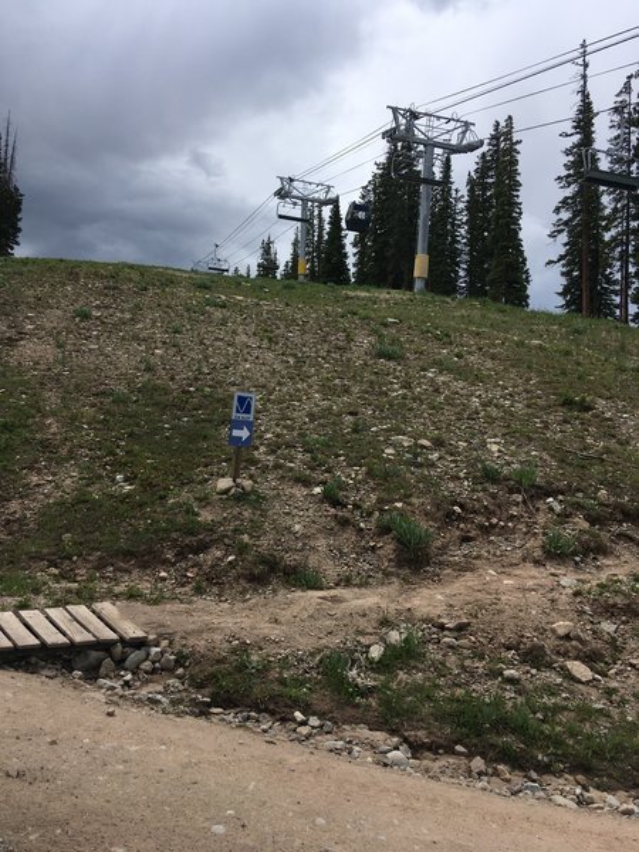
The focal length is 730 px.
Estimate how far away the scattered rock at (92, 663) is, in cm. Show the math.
Edges: (74, 657), (108, 657)
Real span ≈ 28.7 cm
Span in the image = 108 - 74 = 34 px
Depth = focal length × real span / span in the image = 730 × 28.7 / 34 = 616.2 cm
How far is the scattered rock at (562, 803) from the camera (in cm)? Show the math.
Edges: (549, 796), (577, 808)
Real span ≈ 20.6 cm
Span in the image = √((577 - 549)² + (808 - 796)²) = 30 px
Depth = focal length × real span / span in the image = 730 × 20.6 / 30 = 501.3 cm
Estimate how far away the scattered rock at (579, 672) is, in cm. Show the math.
Edges: (566, 661), (591, 682)
Real span ≈ 28.5 cm
Span in the image = √((591 - 566)² + (682 - 661)²) = 33 px
Depth = focal length × real span / span in the image = 730 × 28.5 / 33 = 630.5 cm
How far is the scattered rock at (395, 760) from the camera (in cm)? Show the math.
Edges: (383, 760), (409, 760)
Real span ≈ 18.2 cm
Span in the image = 409 - 383 = 26 px
Depth = focal length × real span / span in the image = 730 × 18.2 / 26 = 511.0 cm
